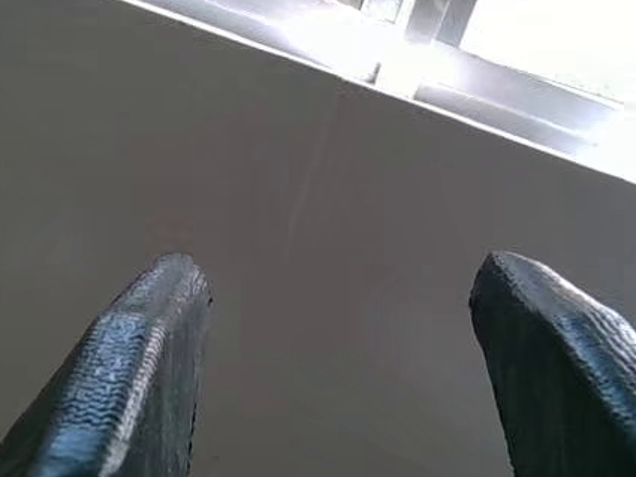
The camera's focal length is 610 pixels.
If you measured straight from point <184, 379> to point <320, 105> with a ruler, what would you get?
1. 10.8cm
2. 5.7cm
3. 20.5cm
3. 20.5cm
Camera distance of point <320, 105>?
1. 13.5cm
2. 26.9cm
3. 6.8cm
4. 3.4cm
2. 26.9cm
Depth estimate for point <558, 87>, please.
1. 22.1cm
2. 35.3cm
2. 35.3cm
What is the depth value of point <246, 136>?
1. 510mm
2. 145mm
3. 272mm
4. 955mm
3. 272mm
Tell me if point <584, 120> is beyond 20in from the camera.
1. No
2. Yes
1. No
